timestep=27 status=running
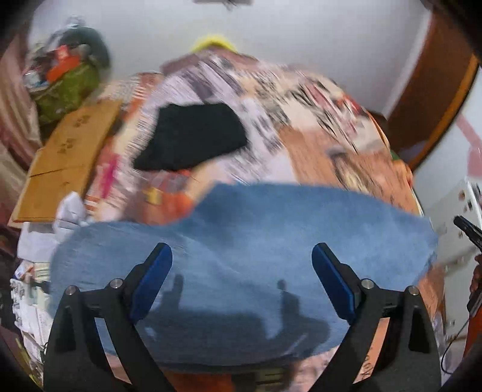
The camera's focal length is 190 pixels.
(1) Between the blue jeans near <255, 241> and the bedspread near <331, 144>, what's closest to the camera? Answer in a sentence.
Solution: Between the blue jeans near <255, 241> and the bedspread near <331, 144>, the one more in the foreground is the blue jeans.
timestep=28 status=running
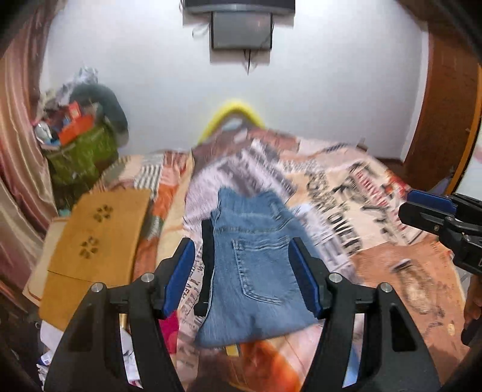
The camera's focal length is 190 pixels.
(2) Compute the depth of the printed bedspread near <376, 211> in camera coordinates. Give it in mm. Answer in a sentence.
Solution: The camera is separated from the printed bedspread near <376, 211> by 376 millimeters.
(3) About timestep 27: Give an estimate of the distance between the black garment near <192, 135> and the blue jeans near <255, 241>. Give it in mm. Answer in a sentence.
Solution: Measured in 3D, the distance from the black garment near <192, 135> to the blue jeans near <255, 241> is 301 millimeters.
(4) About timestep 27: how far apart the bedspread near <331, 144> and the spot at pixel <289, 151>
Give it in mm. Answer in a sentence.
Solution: The straight-line distance between the bedspread near <331, 144> and the spot at pixel <289, 151> is 122 millimeters.
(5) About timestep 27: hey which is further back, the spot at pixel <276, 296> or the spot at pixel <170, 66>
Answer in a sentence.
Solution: Between the spot at pixel <276, 296> and the spot at pixel <170, 66>, the greater distance from the camera belongs to the spot at pixel <170, 66>.
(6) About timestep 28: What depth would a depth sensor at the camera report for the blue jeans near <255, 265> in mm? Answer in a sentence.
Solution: The depth at the blue jeans near <255, 265> is 303 millimeters.
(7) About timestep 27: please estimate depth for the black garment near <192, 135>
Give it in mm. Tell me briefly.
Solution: The depth of the black garment near <192, 135> is 398 millimeters.
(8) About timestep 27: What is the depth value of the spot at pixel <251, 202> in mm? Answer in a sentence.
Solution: The distance between the lens and the spot at pixel <251, 202> is 227 millimeters.
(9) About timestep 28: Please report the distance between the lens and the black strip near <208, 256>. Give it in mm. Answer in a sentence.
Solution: The depth at the black strip near <208, 256> is 360 millimeters.
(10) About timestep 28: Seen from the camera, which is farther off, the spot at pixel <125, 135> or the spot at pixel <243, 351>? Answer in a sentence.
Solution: Of the spot at pixel <125, 135> and the spot at pixel <243, 351>, the more distant from the viewpoint is the spot at pixel <125, 135>.
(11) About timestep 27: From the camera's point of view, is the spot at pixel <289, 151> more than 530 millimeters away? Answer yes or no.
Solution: No.
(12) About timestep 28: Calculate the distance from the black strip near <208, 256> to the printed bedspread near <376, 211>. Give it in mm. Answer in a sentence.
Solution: Going straight from the black strip near <208, 256> to the printed bedspread near <376, 211> covers 421 millimeters.
